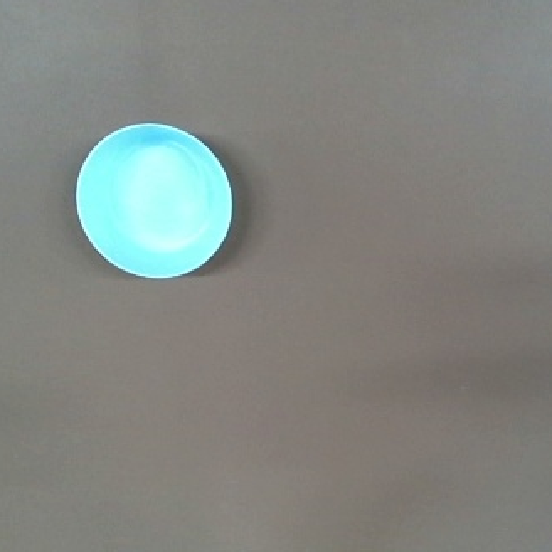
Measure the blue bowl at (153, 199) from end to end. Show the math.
True size ~ 12.3 cm
Edges: (76, 201), (233, 201)
Size in pixels = 233 - 76 = 157 px
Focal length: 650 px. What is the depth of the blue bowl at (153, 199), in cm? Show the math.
Depth = focal length * true size / size in pixels = 650 * 12.3 / 157 = 50.9 cm
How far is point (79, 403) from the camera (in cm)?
60.3
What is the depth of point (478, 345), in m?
0.614
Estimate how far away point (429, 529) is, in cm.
67.5
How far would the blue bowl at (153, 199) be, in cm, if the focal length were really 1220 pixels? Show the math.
Depth = focal length * true size / size in pixels = 1220 * 12.3 / 157 = 95.6 cm
